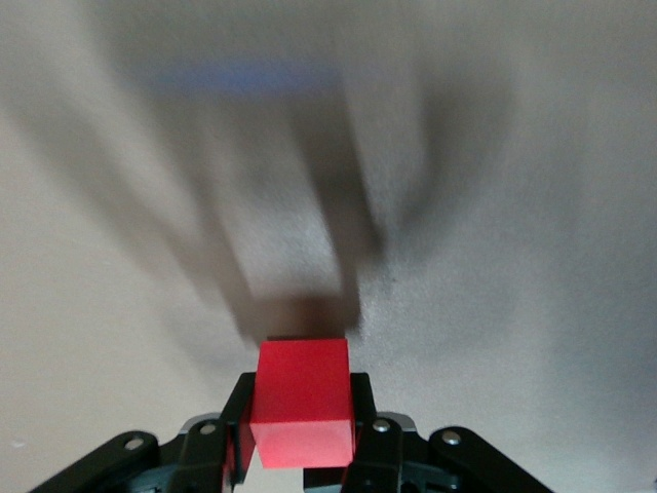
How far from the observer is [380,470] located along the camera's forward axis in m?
0.09

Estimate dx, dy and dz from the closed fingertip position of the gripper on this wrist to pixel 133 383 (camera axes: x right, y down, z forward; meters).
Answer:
(-0.078, 0.002, 0.015)

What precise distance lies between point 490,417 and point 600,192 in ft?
0.43

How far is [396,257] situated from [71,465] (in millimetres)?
112

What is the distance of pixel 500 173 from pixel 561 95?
27 millimetres

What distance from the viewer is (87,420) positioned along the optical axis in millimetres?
194

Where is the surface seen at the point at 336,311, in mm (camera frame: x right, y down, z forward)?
(2, 25, 158)

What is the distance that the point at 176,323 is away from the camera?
0.16 metres

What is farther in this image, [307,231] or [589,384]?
[589,384]

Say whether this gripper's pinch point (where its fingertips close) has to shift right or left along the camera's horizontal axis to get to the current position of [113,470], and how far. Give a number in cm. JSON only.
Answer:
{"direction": "left", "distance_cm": 4.3}

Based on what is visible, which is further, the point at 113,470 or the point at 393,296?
the point at 393,296

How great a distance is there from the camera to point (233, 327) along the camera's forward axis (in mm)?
161

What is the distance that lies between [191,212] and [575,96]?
12.1cm

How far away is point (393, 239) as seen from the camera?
0.14 m

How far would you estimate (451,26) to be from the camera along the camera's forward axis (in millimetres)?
101

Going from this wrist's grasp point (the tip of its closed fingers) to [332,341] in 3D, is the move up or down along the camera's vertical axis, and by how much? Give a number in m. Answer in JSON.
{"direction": "up", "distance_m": 0.023}

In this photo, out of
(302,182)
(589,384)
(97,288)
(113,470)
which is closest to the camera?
(113,470)

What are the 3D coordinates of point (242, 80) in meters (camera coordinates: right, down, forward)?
(-0.024, -0.045, 0.106)

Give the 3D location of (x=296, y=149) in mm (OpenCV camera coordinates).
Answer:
(-10, -29, 118)

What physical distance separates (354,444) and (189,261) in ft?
0.29

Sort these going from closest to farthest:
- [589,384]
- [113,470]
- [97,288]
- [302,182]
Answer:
[113,470] < [302,182] < [97,288] < [589,384]

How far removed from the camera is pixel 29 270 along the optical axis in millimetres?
140

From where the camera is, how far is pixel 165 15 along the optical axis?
0.10m

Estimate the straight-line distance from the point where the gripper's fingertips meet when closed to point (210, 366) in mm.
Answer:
44

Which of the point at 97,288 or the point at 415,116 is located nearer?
the point at 415,116

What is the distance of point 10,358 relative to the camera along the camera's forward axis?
0.17 m

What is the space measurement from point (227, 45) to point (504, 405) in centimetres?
20.1
